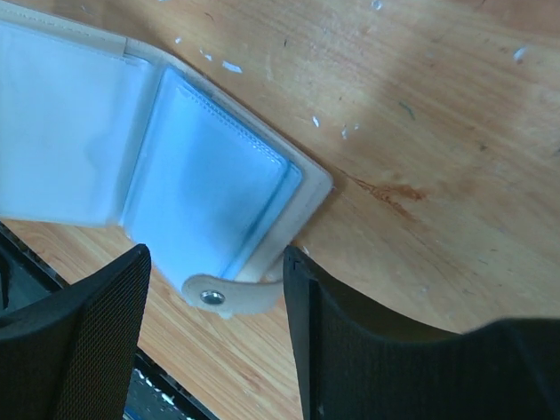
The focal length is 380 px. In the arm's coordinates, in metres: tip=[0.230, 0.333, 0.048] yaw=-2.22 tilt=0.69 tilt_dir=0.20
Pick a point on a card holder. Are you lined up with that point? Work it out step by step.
Card holder: at (126, 154)
Going straight down, the gripper lands at: (241, 234)
Offset right in the picture ~ -0.061 m
Offset up in the picture ~ 0.027 m
Picture right, in the arm's axes = (cos(yaw), sin(yaw)) = (cos(-2.22), sin(-2.22)) = (-0.605, -0.797)
Picture up, in the arm's axes = (-sin(yaw), cos(yaw)) = (0.797, -0.605)
Move = offset right * picture right + offset up * picture up = -0.061 * (-0.605, -0.797) + 0.027 * (0.797, -0.605) = (0.058, 0.032) m
Target = tip + move = (0.230, 0.333) + (0.058, 0.032) = (0.288, 0.365) m
Length of the move = sqrt(0.058**2 + 0.032**2) = 0.066 m
Lined up (within 0.02 m)? 0.066 >= 0.02, so no
